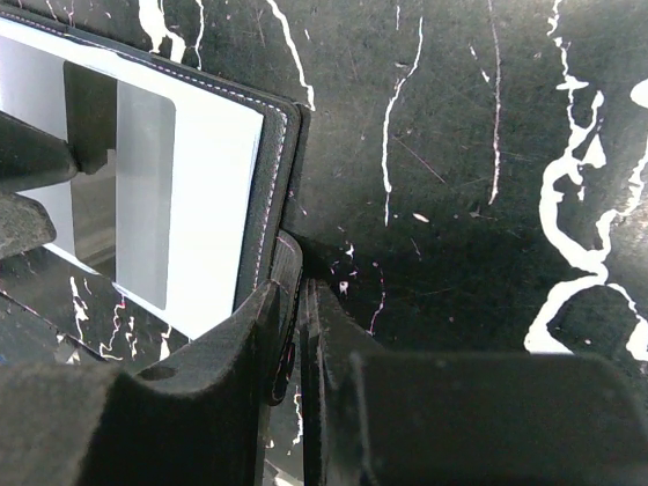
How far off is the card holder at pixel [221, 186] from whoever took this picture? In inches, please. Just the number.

5.9

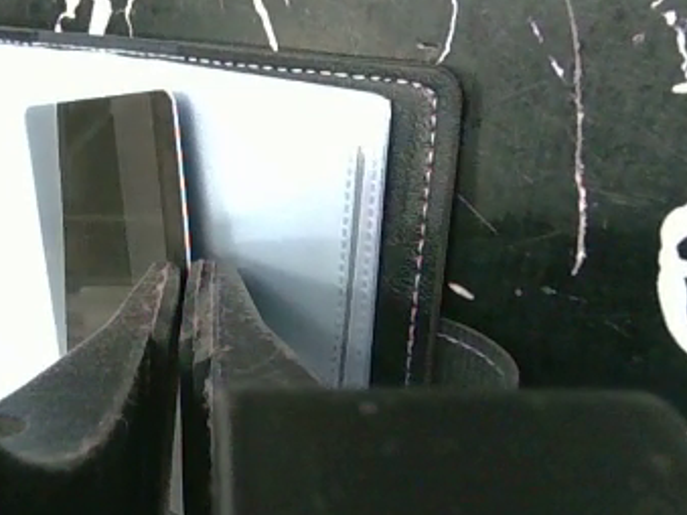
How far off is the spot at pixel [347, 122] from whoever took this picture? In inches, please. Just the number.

5.3

